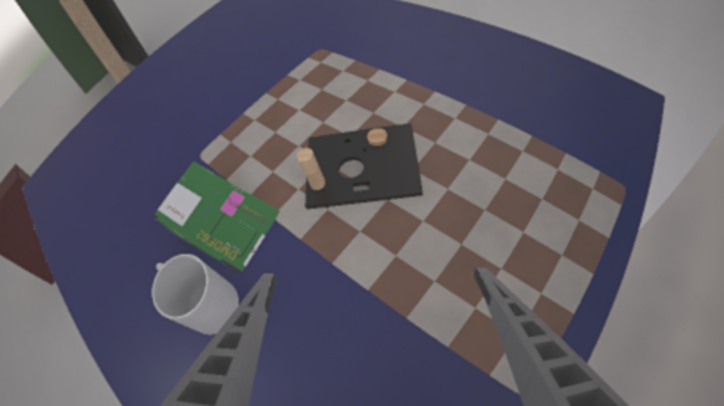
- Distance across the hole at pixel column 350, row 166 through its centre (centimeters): 3.6
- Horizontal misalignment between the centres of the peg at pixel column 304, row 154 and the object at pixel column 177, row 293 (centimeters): 21.7
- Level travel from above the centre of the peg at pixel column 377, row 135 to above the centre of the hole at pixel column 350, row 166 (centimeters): 6.0
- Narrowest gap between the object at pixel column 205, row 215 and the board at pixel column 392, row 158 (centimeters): 3.8
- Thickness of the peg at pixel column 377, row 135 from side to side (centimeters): 2.8
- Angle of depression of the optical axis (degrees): 58
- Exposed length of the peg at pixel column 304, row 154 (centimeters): 6.4
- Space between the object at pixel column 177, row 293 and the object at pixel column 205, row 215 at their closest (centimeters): 1.8
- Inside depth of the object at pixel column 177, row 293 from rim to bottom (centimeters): 7.6
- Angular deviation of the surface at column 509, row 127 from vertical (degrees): 87
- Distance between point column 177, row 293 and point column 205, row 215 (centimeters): 11.6
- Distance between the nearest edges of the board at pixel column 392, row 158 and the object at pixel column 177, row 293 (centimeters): 14.2
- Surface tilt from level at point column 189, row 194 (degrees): 19
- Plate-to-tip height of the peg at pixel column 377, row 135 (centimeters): 0.6
